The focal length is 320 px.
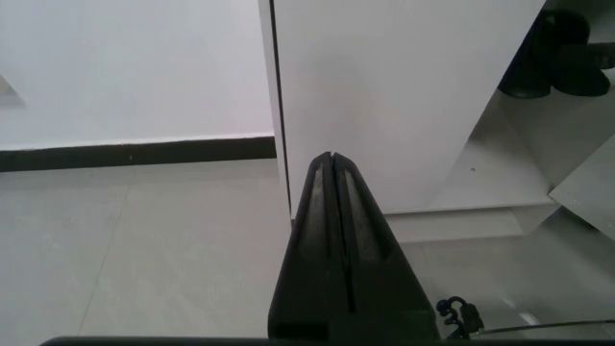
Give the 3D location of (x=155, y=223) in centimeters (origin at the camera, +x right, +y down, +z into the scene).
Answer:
(-34.8, 10.9, 72.8)

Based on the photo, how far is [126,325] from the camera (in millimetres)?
604

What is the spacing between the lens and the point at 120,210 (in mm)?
747

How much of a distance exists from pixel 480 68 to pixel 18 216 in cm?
98.4

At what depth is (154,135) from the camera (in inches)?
29.99

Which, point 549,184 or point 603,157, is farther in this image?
point 549,184

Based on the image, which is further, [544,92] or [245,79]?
[245,79]

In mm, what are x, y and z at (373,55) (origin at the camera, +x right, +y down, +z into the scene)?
(74, -131, 335)

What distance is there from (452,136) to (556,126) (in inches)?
12.71

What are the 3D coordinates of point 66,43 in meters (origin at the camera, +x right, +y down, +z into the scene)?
(-0.451, -0.253, 0.591)

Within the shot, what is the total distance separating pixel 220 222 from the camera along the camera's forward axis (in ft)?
2.396

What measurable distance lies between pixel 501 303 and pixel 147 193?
0.837 metres

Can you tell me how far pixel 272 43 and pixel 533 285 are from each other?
728 mm

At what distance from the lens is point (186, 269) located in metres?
0.668

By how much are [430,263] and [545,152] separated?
1.075 feet

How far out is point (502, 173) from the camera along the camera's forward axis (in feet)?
2.080

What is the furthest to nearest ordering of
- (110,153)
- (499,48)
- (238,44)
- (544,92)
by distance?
1. (110,153)
2. (238,44)
3. (544,92)
4. (499,48)

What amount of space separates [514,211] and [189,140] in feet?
2.609

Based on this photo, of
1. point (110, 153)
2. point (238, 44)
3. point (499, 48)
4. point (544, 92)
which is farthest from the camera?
point (110, 153)

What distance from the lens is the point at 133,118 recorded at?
724mm

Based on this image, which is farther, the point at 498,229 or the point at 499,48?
the point at 498,229

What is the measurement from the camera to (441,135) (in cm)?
43.7

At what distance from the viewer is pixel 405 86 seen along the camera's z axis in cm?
37.0
